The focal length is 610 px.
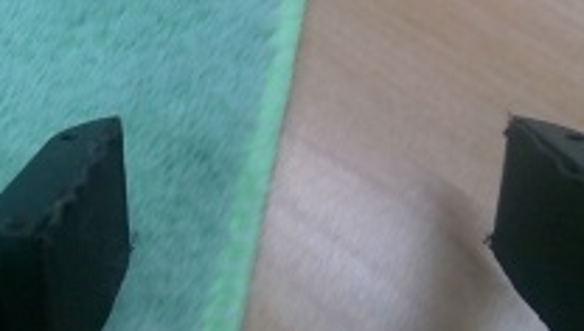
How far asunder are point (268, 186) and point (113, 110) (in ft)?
0.12

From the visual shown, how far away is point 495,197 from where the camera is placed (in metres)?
0.12

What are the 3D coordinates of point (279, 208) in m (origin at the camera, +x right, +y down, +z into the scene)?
(-0.003, 0.008, 0.118)

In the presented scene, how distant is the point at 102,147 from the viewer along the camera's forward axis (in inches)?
3.26

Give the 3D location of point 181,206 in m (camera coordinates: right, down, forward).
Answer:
(-0.021, 0.008, 0.117)

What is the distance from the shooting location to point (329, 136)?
12.4 cm

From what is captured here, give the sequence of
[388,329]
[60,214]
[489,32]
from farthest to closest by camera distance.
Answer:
[489,32], [388,329], [60,214]

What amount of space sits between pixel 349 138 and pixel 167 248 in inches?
1.64

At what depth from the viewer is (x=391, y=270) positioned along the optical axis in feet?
0.38

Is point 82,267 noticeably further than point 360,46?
No

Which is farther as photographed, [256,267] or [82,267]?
[256,267]

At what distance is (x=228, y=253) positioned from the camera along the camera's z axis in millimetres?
115

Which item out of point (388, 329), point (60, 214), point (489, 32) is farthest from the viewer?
point (489, 32)

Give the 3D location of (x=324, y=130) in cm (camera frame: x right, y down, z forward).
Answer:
(0.6, -0.7, 12.4)

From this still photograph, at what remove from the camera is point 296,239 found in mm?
117

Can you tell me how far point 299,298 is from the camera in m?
0.11

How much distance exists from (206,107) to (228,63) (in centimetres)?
1.1

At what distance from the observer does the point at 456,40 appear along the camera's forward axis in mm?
133

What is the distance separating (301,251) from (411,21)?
0.06 metres

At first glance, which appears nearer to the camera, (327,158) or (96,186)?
(96,186)

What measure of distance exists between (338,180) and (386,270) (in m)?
0.02

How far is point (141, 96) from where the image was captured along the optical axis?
0.12 m

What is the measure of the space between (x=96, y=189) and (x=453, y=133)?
7.5cm
